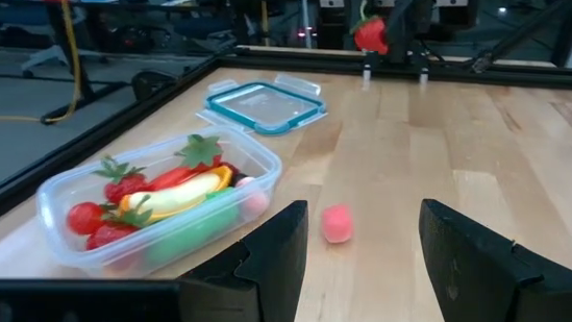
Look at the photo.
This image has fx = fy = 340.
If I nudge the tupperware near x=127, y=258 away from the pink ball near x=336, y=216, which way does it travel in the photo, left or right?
left
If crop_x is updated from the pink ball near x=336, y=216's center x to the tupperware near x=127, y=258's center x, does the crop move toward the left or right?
left
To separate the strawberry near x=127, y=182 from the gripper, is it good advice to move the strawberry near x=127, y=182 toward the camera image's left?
yes
